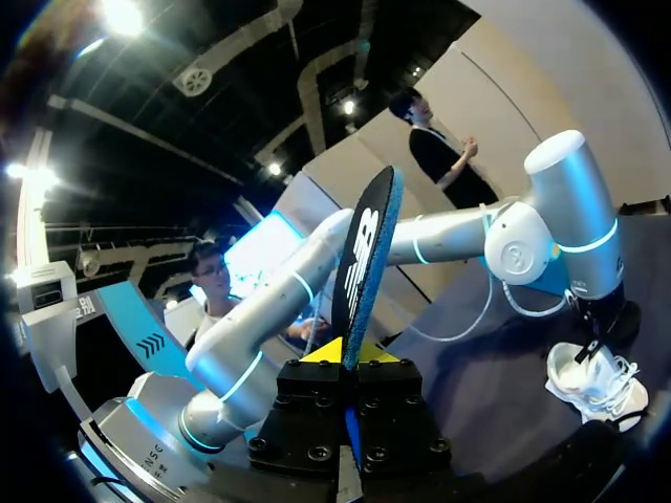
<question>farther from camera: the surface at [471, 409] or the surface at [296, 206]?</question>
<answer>the surface at [296, 206]</answer>
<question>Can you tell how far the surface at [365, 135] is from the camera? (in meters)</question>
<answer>Around 1.93 metres.</answer>
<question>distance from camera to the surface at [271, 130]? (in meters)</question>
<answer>Its depth is about 3.90 metres.</answer>
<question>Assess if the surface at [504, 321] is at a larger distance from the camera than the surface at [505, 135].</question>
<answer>no</answer>
